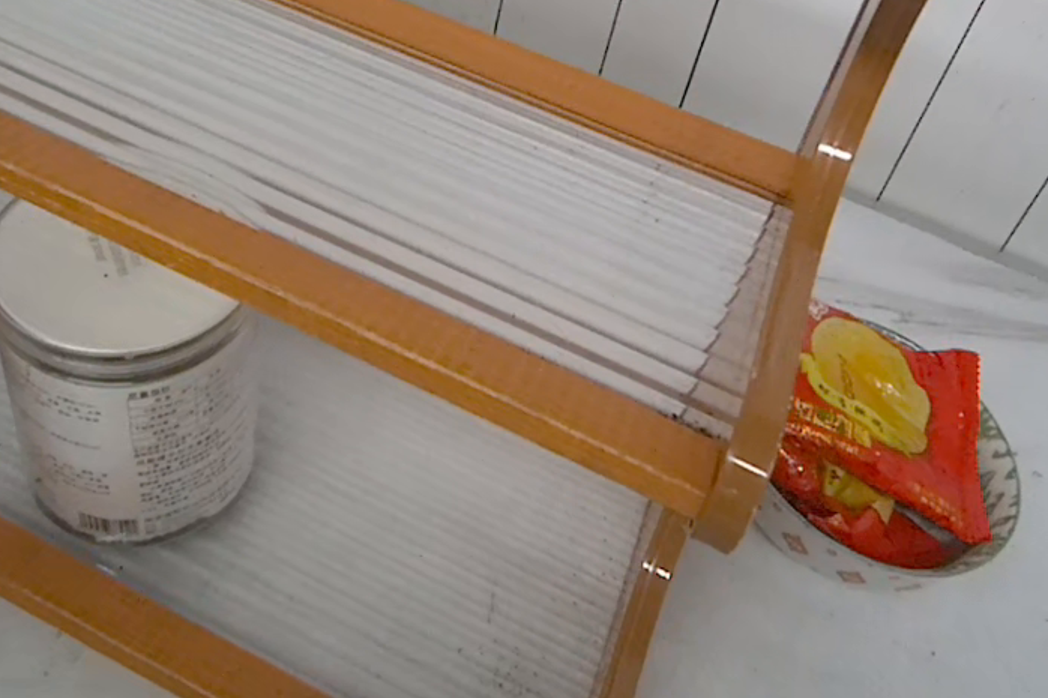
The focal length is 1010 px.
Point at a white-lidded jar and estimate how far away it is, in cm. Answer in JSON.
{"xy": [125, 349], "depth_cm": 30.0}
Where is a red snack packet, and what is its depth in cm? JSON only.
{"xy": [885, 406], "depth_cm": 41.9}
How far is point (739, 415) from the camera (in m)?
0.255
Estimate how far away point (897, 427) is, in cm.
41.0
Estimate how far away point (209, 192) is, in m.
0.296
